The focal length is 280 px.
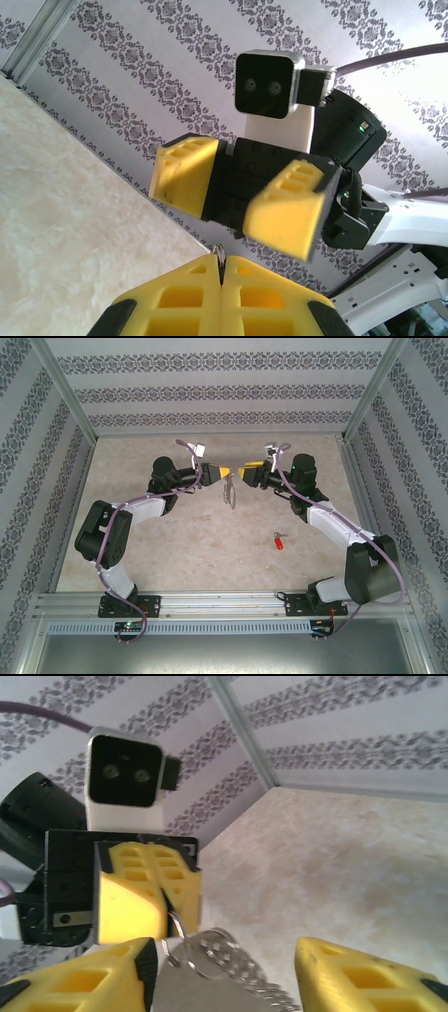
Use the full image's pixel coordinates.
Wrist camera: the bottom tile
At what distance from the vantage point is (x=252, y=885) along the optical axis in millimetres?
546

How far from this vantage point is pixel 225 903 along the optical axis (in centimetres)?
54.6

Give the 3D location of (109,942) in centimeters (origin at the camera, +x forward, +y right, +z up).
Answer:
(12.3, -5.1, -4.3)

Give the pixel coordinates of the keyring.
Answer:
(211, 946)

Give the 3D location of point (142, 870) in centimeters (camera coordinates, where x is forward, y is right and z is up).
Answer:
(13.7, -4.1, -1.2)

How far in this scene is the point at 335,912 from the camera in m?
0.397

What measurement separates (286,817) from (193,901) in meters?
0.561

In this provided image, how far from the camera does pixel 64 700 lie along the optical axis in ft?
1.963

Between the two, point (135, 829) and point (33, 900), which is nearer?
point (135, 829)

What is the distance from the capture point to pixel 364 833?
484mm

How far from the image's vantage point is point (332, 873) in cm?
45.6

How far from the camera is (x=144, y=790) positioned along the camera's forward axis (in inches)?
6.94

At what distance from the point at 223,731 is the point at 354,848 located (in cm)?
50.4

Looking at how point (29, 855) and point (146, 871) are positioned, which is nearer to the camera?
point (146, 871)

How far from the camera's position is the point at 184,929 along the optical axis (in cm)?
11.8

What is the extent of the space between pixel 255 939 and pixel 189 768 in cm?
50.6

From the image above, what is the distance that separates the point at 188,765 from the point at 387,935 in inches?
24.20

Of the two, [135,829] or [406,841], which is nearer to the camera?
[135,829]
